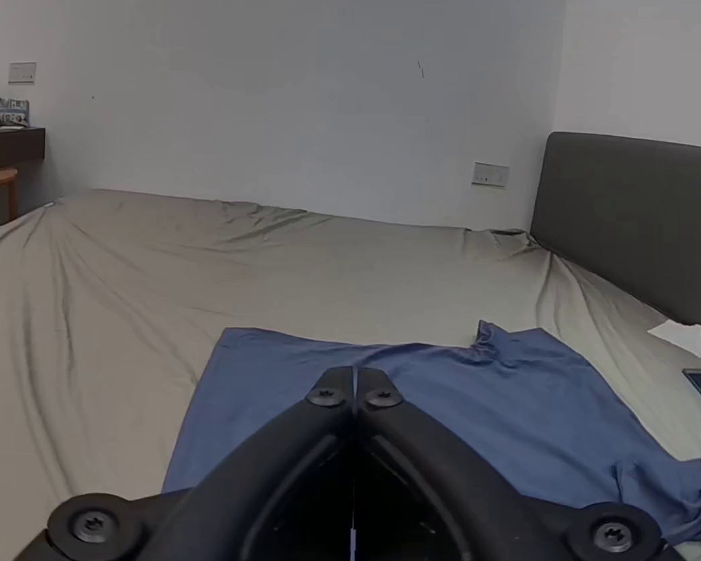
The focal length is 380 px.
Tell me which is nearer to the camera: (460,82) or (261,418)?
(261,418)

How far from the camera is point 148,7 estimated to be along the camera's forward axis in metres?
1.10

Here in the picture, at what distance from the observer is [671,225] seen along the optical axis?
0.85 meters

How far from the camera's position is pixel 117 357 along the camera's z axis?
0.51 meters

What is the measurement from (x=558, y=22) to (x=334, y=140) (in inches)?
47.73

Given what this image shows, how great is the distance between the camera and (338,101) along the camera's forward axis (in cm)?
136.0

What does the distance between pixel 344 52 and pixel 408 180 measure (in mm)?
585

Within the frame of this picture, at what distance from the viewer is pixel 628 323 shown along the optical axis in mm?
838

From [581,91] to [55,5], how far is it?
2348 mm

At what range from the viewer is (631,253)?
1019 mm

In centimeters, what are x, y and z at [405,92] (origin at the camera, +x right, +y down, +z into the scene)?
(22.1, -74.1, 137.2)

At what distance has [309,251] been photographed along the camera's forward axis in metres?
1.09

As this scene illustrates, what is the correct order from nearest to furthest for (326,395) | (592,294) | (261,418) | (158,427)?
(326,395) → (158,427) → (261,418) → (592,294)

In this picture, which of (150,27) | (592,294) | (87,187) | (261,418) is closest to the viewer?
(261,418)

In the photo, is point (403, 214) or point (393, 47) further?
point (403, 214)

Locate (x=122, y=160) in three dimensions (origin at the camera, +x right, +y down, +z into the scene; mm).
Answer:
(-953, -455, 1344)

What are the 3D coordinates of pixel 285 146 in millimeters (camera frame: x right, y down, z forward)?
(-257, -518, 1408)

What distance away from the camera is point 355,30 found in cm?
125.1

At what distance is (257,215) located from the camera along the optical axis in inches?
52.74

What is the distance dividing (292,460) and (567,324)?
3.046ft

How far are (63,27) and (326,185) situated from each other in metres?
1.39

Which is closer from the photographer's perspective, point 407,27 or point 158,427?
point 158,427

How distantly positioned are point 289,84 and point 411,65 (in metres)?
0.50
